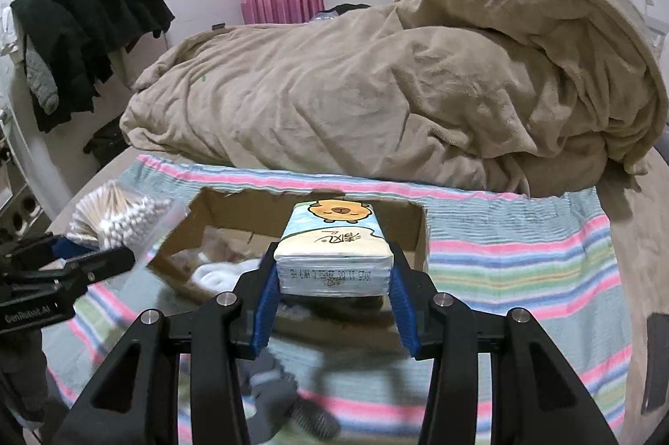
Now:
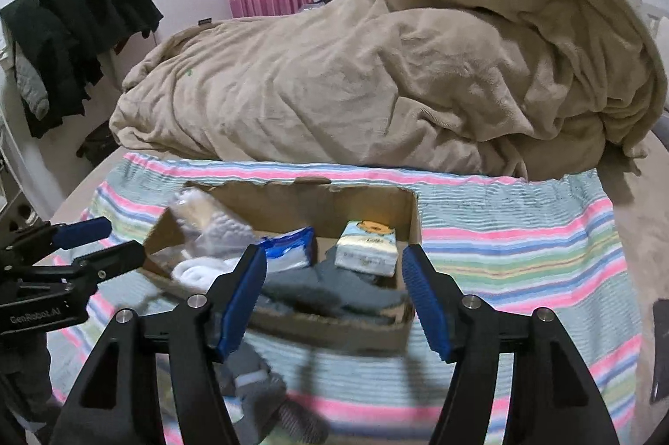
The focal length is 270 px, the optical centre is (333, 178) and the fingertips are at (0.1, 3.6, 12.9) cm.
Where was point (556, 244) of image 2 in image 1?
[554, 259]
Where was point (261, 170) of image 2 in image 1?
[275, 178]
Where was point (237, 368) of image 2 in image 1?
[253, 368]
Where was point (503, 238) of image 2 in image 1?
[503, 252]
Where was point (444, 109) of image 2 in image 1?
[452, 126]
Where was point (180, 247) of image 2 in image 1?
[197, 250]
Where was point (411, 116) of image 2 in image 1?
[422, 133]
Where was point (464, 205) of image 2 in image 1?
[468, 220]
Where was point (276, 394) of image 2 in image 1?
[289, 392]
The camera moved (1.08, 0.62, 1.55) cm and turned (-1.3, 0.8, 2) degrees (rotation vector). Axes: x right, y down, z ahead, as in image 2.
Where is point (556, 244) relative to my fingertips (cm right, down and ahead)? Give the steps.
Same point in image 1: (554, 259)
Lens distortion: too large to triangulate
Depth ≈ 21.6 cm
Right of the camera ≈ 24.7 cm
Down from the camera ≈ 7.4 cm
From the fingertips = (right, down, depth) − fingertips = (24.7, 7.4, 21.6) − (0.1, 3.6, 12.9) = (24.6, 3.8, 8.7) cm
Would closing now pinch that exact spot? no
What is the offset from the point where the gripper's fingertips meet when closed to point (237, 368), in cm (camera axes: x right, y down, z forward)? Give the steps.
Same point in image 1: (253, 368)
Lens distortion: too large to triangulate
Depth ≈ 14.8 cm
Right of the camera ≈ -6.9 cm
Down from the camera ≈ 13.6 cm
From the fingertips = (right, down, depth) − fingertips = (-6.9, 13.6, 14.8) − (0.1, 3.6, 12.9) = (-7.0, 10.0, 1.9) cm
Would closing now pinch that exact spot? no
